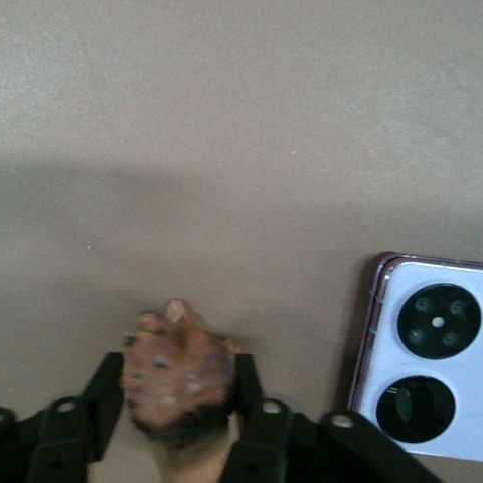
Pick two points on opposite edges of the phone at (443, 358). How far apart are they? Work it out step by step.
True size: about 8.2 cm
Edges: (432, 454), (456, 260)
Size in pixels = sqrt((456 - 432)^2 + (454 - 260)^2) = 195 px
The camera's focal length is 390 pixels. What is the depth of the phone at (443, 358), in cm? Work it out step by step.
Depth = focal length * true size / size in pixels = 390 * 8.2 / 195 = 16.4 cm
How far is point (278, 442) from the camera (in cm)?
9.8
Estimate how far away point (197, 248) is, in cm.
16.8
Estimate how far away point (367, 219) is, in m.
0.160
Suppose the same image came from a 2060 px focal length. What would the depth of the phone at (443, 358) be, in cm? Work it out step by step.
Depth = focal length * true size / size in pixels = 2060 * 8.2 / 195 = 86.6 cm
